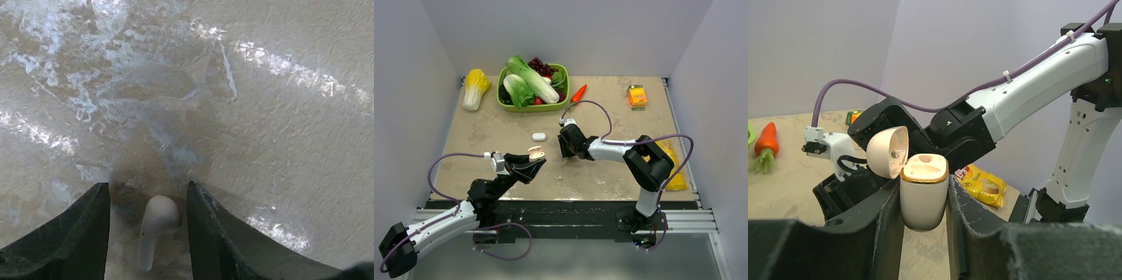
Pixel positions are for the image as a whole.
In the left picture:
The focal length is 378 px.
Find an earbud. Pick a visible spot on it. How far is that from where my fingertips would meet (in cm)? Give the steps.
Where the fingertips would meet: pixel (147, 191), depth: about 14.9 cm
Earbud: pixel (157, 221), depth: about 14.8 cm
Ahead = object depth - fingertip depth = 14.8 - 14.9 = -0.1 cm
Right of the fingertips: about 0.4 cm
Down from the fingertips: about 1.2 cm
Total distance = sqrt(ahead^2 + right^2 + down^2) = sqrt((-0.1)^2 + 0.4^2 + 1.2^2) = 1.3 cm
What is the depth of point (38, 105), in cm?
15.3
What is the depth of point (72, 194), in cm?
15.8
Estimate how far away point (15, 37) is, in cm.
14.8
